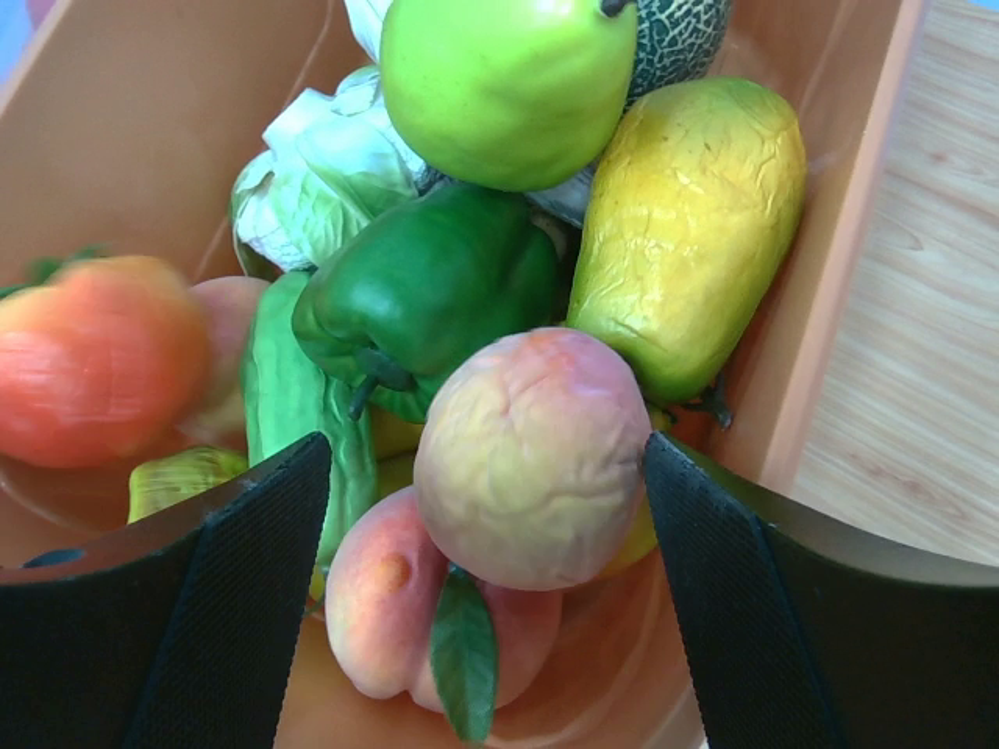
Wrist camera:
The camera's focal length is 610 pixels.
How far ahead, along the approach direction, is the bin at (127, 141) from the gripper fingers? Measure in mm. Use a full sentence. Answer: Depth-wise, along the approach, the bin at (127, 141) lies in front of the fingers by 150 millimetres.
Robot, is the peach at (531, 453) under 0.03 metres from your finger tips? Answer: Yep
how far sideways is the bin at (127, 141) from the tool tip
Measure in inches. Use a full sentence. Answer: To line the gripper up with the bin at (127, 141), it needs to move 5.9 inches to the left.
